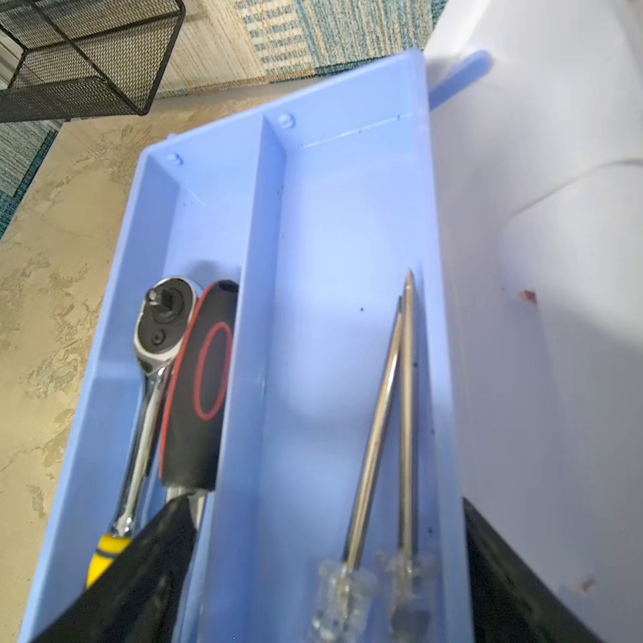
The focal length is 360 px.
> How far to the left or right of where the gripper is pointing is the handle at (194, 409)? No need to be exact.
Left 4 cm.
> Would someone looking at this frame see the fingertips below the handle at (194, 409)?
Yes.
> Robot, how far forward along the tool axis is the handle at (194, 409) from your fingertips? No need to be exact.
3 cm.
